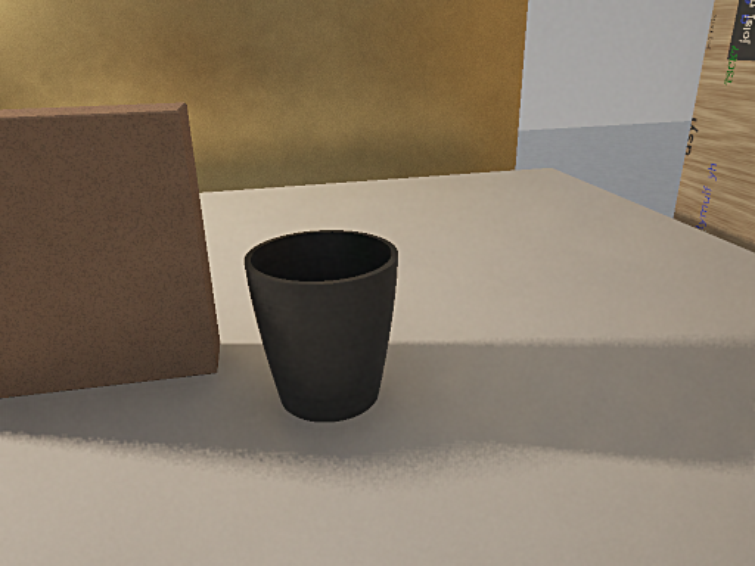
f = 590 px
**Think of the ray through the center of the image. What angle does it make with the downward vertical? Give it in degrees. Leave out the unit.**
67

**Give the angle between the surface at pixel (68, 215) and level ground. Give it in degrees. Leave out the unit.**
90

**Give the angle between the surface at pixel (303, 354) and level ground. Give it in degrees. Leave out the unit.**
82

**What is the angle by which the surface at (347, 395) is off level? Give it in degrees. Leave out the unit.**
80

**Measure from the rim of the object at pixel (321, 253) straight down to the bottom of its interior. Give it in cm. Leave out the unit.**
6.1

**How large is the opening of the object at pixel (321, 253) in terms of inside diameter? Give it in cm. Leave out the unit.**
5.7

